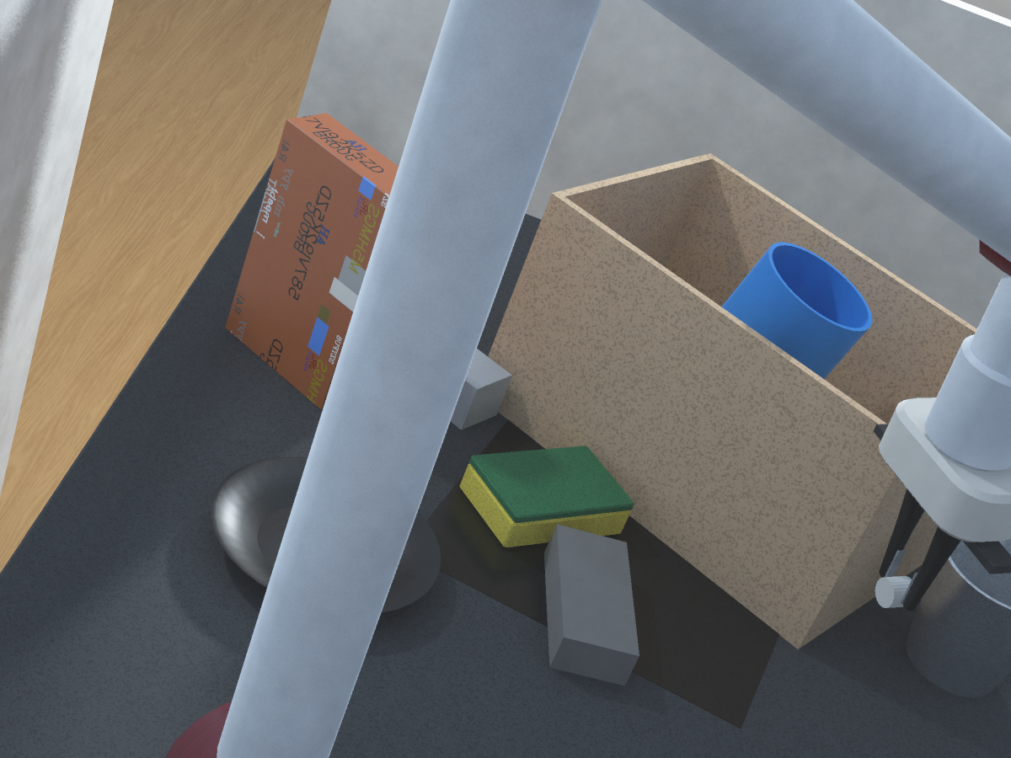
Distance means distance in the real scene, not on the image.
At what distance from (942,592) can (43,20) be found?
77.5 cm

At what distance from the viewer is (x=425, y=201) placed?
0.584 metres

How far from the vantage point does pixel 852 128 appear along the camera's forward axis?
69.5 centimetres

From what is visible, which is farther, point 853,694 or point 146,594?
point 853,694

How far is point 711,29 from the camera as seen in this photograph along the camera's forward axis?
1.987 feet

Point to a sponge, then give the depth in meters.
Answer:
(545, 493), 1.170 meters

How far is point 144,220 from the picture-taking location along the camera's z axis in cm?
284.3

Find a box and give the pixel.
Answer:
(311, 251)

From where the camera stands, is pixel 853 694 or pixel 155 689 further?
pixel 853 694

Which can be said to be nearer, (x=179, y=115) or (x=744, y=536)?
(x=744, y=536)

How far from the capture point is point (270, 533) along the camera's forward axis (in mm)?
1082

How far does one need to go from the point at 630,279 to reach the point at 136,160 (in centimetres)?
196.2

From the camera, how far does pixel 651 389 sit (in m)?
1.195

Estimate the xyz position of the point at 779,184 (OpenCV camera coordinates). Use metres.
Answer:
(0.244, -0.173, 1.592)

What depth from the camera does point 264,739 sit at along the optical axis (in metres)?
0.715

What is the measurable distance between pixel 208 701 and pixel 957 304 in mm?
909

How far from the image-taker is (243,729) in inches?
28.33

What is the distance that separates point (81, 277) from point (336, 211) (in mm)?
1576

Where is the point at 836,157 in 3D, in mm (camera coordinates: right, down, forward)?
(291, -195, 1571)
